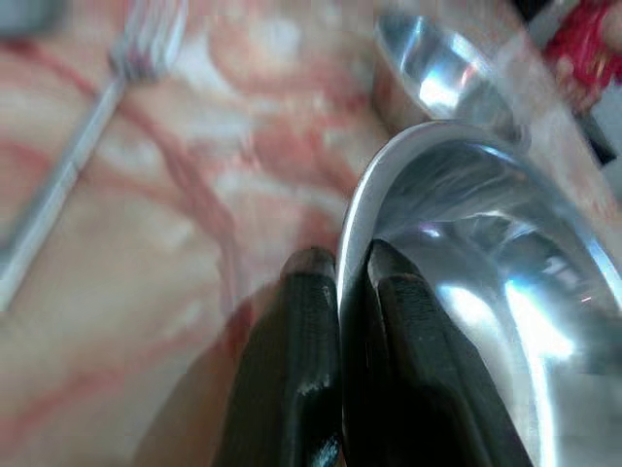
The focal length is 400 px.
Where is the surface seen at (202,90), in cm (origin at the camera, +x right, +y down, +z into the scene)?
(-5.1, -6.4, 17.8)

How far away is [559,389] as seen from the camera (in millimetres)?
180

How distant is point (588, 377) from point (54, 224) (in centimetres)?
21.8

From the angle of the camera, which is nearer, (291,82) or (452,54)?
(291,82)

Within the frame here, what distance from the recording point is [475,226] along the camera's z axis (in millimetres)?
181

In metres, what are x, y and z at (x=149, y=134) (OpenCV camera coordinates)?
(-0.063, -0.037, 0.149)

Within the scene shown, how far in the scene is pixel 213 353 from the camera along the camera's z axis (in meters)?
0.12

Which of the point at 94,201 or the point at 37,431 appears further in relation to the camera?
the point at 94,201

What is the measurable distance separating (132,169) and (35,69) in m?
0.05

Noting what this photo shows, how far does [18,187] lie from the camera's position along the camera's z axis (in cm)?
11.5

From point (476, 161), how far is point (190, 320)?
0.12m

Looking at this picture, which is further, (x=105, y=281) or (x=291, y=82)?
(x=291, y=82)

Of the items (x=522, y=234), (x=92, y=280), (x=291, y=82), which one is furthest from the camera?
(x=291, y=82)

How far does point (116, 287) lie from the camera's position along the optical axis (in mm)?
114

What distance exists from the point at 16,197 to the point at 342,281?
9.8 centimetres

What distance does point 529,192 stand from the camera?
6.66 inches

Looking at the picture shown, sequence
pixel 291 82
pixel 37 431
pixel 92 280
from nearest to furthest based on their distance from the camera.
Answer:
pixel 37 431 → pixel 92 280 → pixel 291 82

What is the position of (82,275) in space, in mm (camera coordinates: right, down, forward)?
(-66, 12, 111)

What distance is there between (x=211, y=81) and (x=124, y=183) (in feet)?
0.25

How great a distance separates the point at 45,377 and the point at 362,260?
0.268ft

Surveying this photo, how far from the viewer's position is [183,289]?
0.409ft

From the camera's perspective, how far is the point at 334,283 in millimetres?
77

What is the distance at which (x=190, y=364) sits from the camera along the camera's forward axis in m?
0.11
